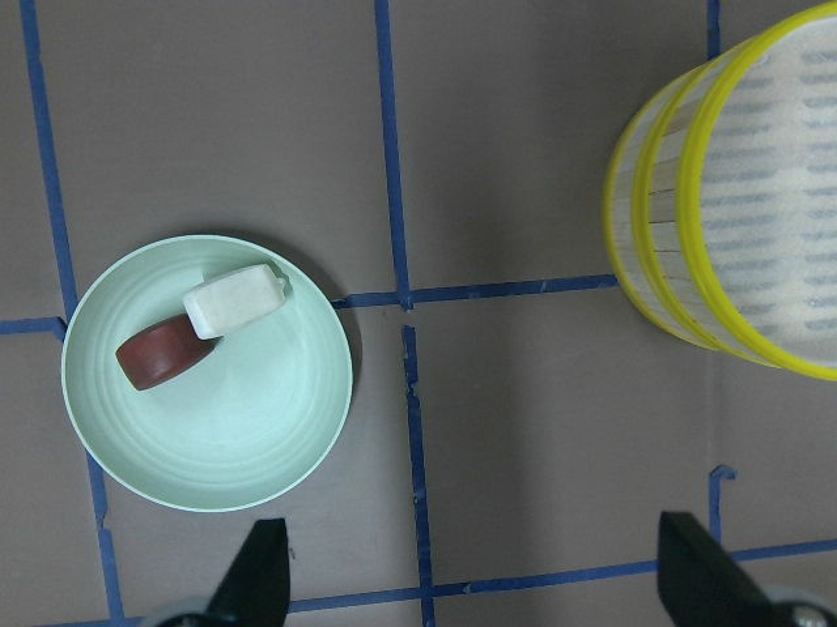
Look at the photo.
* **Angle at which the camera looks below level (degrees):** 82
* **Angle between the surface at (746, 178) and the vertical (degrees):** 87
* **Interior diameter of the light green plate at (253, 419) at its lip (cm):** 19.2
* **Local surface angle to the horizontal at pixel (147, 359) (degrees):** 7
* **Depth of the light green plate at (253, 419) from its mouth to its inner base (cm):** 2.4
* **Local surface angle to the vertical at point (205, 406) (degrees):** 89
